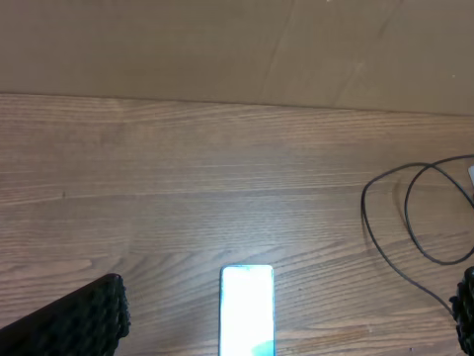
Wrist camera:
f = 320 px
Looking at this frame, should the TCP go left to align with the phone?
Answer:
Yes.
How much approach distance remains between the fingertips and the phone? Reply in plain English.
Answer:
About 27.2 cm along the axis.
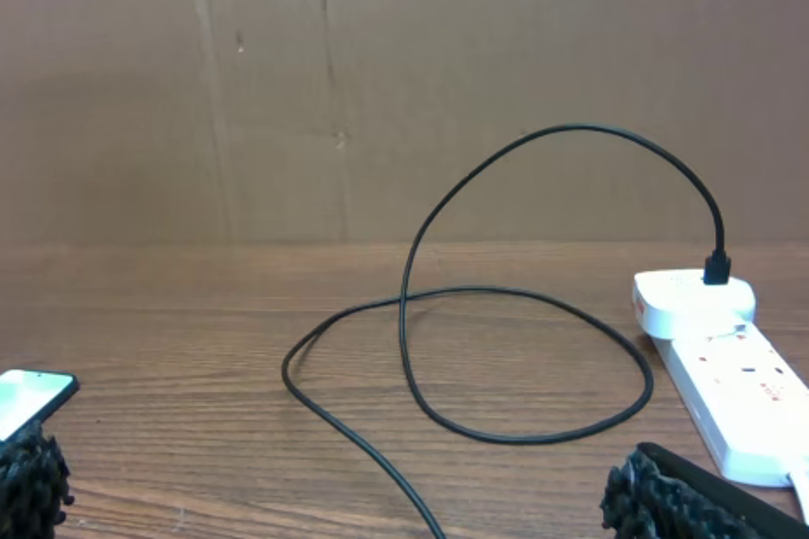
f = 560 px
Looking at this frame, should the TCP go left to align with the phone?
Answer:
Yes.
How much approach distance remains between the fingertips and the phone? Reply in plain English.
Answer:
About 27.5 cm along the axis.
